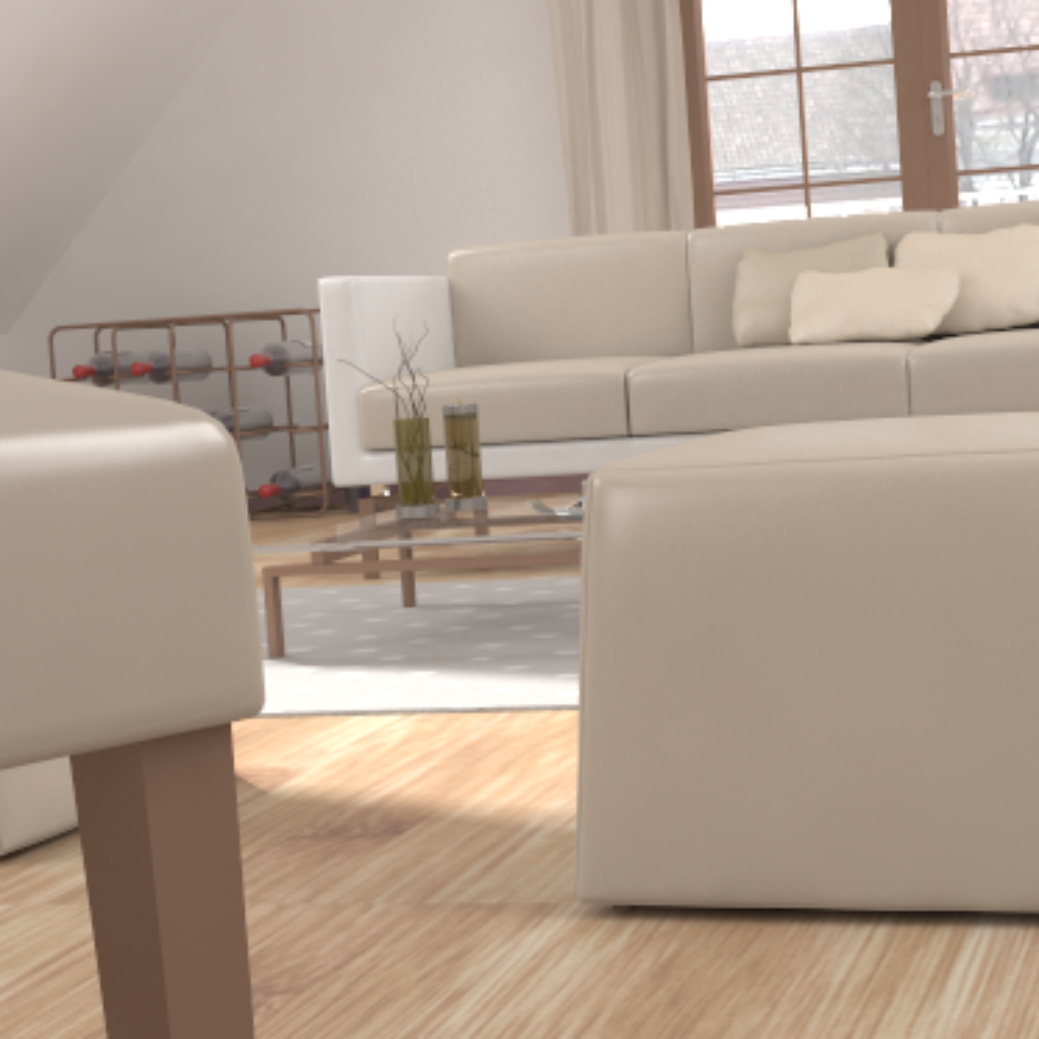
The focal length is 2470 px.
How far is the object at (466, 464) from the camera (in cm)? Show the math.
Endpoints: (460, 401), (468, 508)
Real size ≈ 18.9 cm
Size in the image = √((468 − 460)² + (508 − 401)²) = 107 px
Distance from the camera = focal length × real size / size in the image = 2470 × 18.9 / 107 = 436.3 cm
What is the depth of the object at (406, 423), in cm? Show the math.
Endpoints: (399, 334), (425, 513)
Real size ≈ 31.2 cm
Size in the image = √((425 − 399)² + (513 − 334)²) = 181 px
Distance from the camera = focal length × real size / size in the image = 2470 × 31.2 / 181 = 425.8 cm
